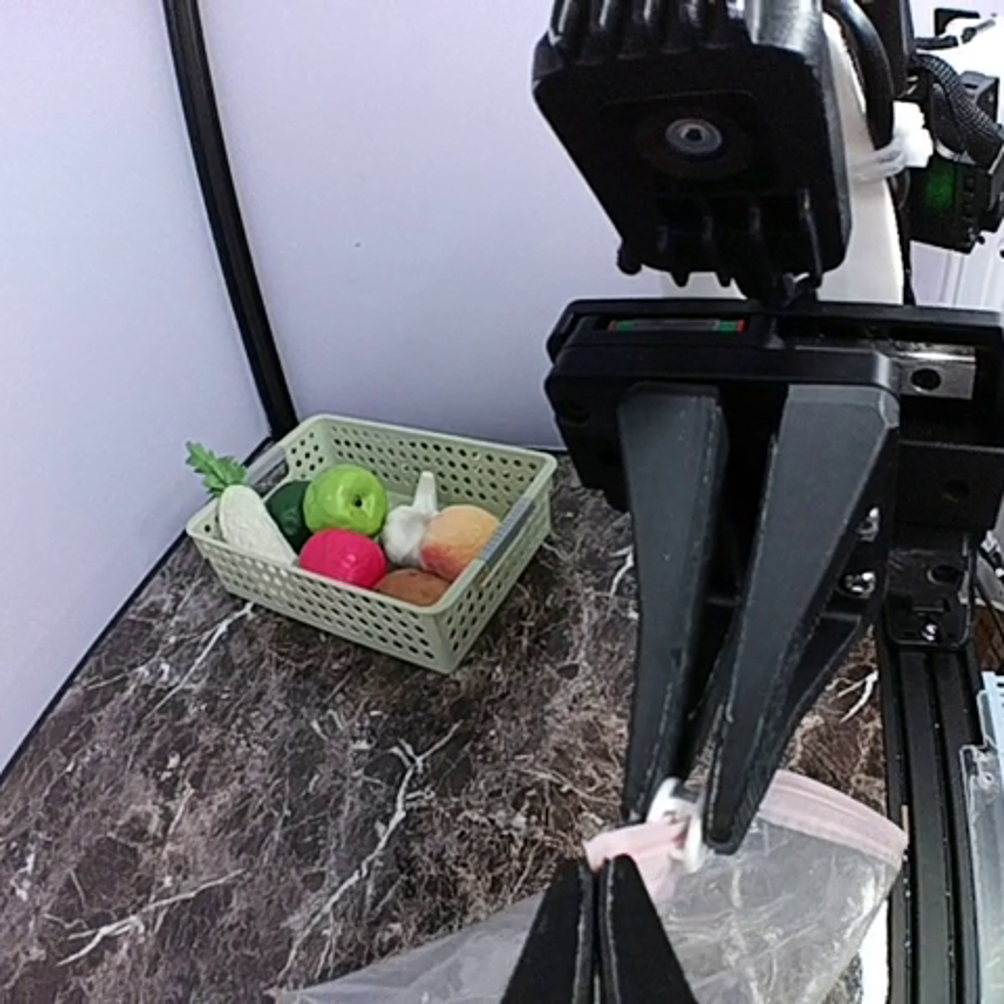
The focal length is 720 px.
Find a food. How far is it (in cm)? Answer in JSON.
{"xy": [344, 500], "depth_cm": 61.2}
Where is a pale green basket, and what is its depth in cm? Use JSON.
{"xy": [392, 454], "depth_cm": 70.9}
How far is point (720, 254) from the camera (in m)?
0.100
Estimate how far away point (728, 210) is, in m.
0.092
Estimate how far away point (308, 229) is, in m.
0.759
